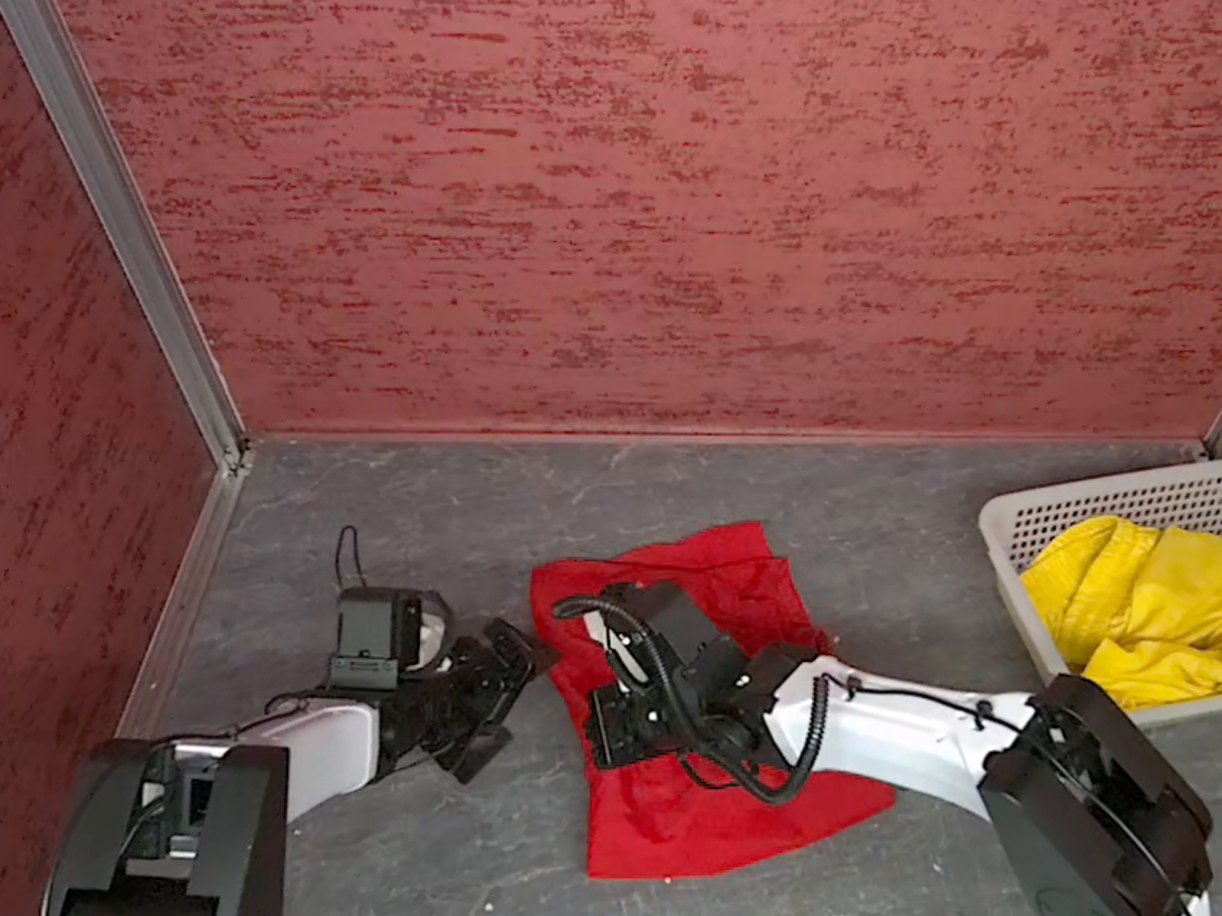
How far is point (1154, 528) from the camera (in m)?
1.091
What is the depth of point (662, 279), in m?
1.097
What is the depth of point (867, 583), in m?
1.113
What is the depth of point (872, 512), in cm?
117.9
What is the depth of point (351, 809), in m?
0.944
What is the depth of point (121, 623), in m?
1.048
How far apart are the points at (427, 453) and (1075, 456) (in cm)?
76.5
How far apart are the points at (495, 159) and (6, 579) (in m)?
0.561
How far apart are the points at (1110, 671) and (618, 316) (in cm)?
60.8
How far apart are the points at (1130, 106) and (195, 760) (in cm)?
93.1
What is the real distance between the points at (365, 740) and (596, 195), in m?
0.587
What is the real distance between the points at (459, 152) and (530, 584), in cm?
43.1
